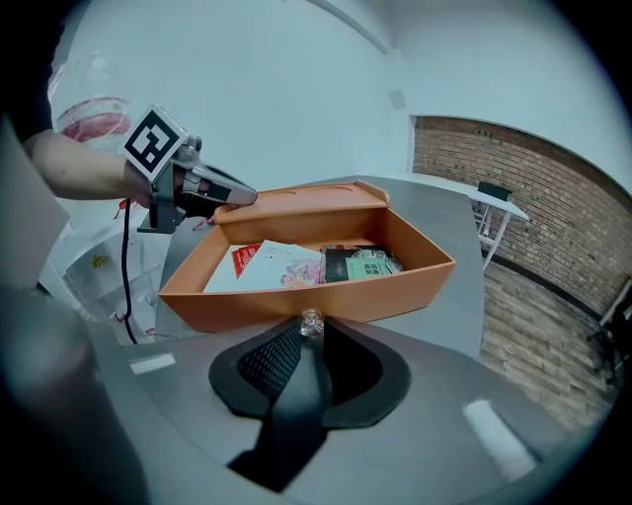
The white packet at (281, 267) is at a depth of 0.147 metres.
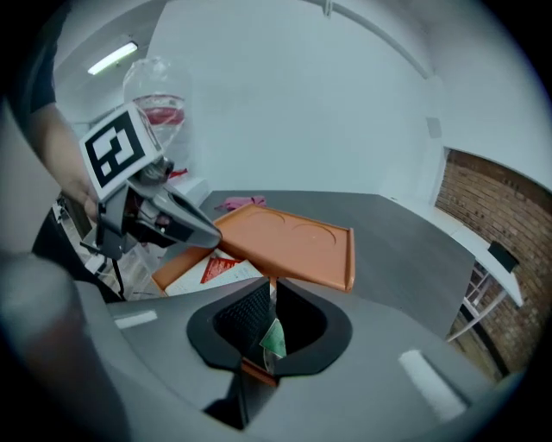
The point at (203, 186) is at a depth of 0.506 metres.
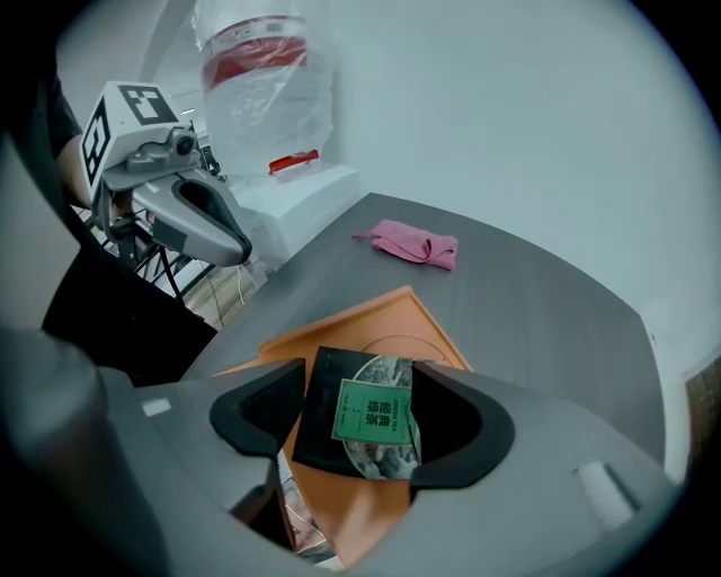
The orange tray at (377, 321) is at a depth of 0.131 metres.
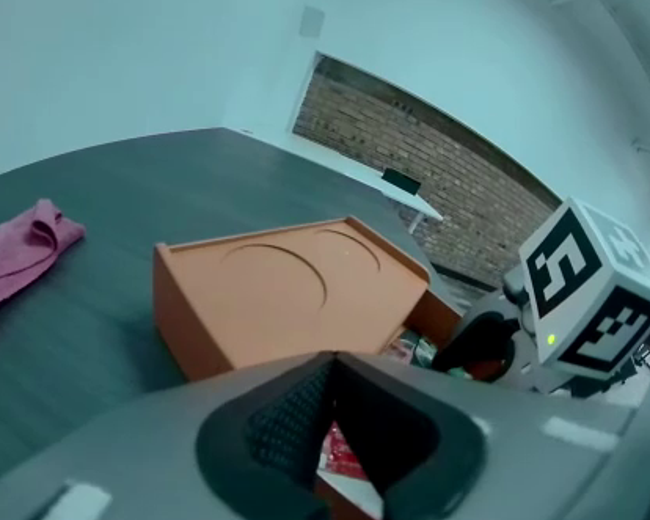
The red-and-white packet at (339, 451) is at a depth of 0.127 metres.
